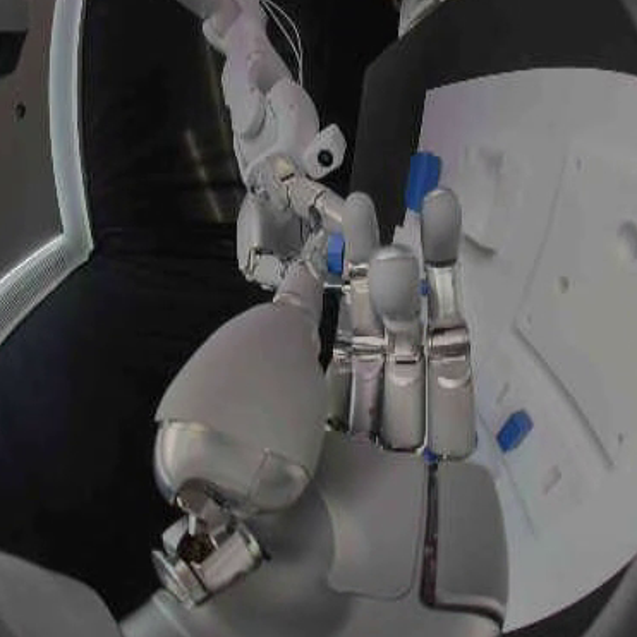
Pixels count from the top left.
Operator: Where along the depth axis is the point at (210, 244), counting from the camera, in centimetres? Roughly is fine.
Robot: 139 centimetres.
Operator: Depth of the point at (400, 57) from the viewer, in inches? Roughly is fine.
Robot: 12 inches.
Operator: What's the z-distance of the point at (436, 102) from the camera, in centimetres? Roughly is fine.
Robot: 22 centimetres.
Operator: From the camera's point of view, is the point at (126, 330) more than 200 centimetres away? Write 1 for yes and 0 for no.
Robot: 0
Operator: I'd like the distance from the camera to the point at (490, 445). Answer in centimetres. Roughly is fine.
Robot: 15 centimetres.
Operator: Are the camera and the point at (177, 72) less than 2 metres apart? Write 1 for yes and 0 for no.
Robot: 1
